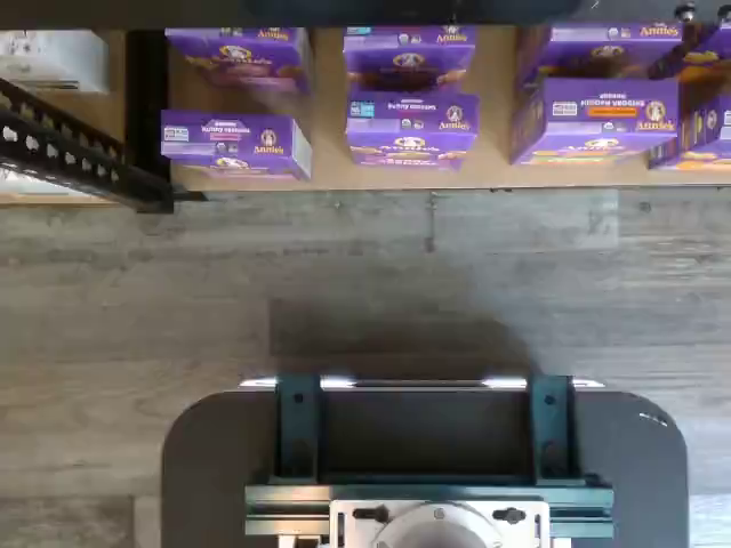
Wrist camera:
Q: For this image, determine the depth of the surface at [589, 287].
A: Its depth is about 100.2 cm.
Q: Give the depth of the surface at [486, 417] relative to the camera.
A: It's 67.0 cm away.
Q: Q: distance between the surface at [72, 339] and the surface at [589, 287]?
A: 76.4 cm
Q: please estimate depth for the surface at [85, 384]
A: The surface at [85, 384] sits about 102.6 cm away.
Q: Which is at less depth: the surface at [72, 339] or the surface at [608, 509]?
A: The surface at [608, 509] is in front.
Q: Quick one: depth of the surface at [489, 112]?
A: Somewhere near 94.1 cm.
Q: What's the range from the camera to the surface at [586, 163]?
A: About 91.8 cm.
